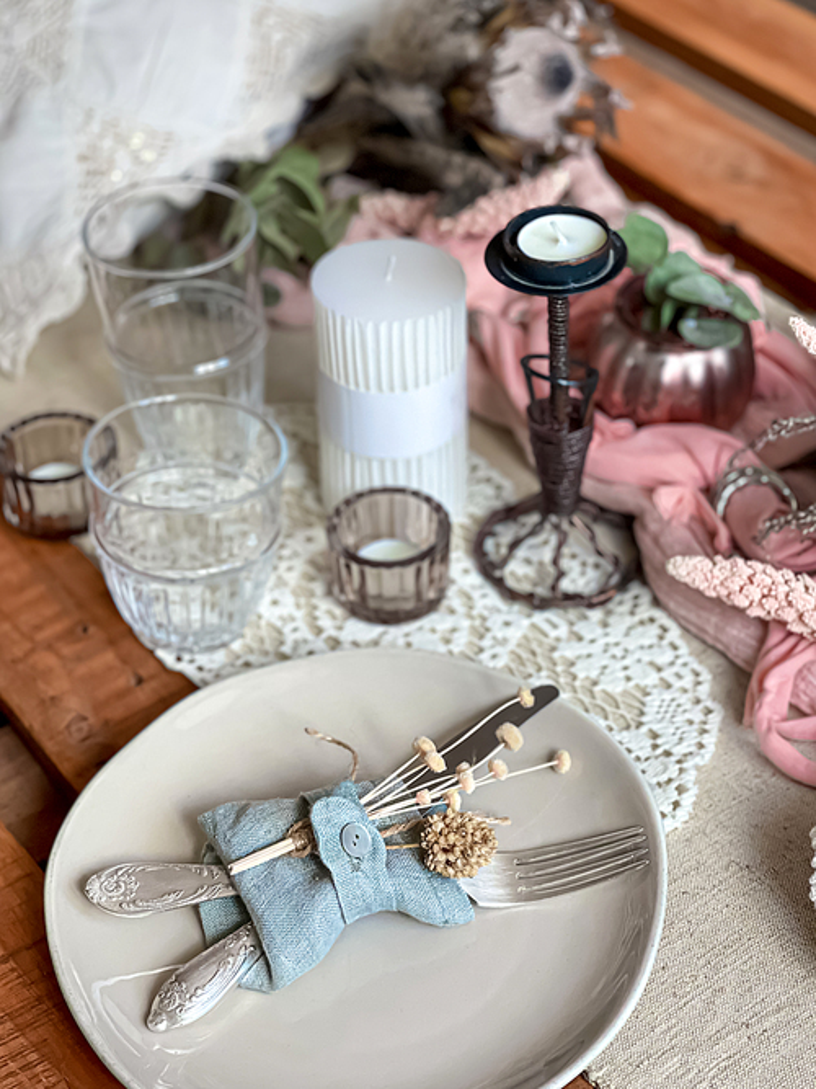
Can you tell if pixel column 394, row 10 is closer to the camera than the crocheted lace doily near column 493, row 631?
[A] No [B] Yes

[A]

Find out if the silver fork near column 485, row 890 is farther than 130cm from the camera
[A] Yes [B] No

[B]

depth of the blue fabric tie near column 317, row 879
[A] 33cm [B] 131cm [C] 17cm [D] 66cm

[D]

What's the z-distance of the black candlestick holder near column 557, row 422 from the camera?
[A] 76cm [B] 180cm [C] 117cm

[A]

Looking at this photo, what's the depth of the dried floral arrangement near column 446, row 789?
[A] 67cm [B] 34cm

[A]

